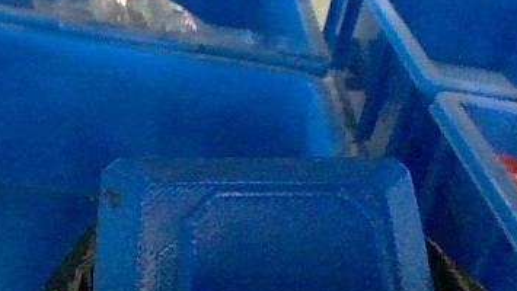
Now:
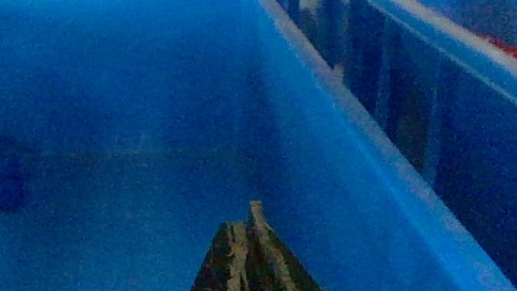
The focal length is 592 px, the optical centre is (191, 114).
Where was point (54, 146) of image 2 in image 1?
[73, 186]
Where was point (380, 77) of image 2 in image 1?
[424, 191]
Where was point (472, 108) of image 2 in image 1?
out of view
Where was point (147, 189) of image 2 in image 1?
hidden
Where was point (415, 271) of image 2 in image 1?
out of view
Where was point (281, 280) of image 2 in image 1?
on the gripper
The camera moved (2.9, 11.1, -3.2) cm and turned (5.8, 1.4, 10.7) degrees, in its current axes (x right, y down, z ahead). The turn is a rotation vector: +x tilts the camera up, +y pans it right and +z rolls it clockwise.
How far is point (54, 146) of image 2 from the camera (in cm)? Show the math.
In image 1: (73, 186)
Lens distortion: small
Without the rotation = (73, 186) rotated by (-5.8, -1.4, -10.7) degrees = (77, 271)
Disparity in y = 271 − 146 = 125 px
Pixels from centre = 271 − 114 = 157 px
Depth = (focal length × move down − pixels from centre × move ahead) / disparity = (592 × 11.1 − 157 × (-3.2)) / 125 = (6571.2 − (-502.4)) / 125 = 7073.6 / 125 = 56.6 cm
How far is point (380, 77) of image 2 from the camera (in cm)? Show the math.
In image 1: (424, 191)
Lens distortion: small
Without the rotation = (424, 191) rotated by (-5.8, -1.4, -10.7) degrees = (427, 208)
Disparity in y = 208 − 77 = 131 px
Pixels from centre = 208 − 114 = 94 px
Depth = (focal length × move down − pixels from centre × move ahead) / disparity = (592 × 11.1 − 94 × (-3.2)) / 131 = (6571.2 − (-300.8)) / 131 = 6872 / 131 = 52.5 cm
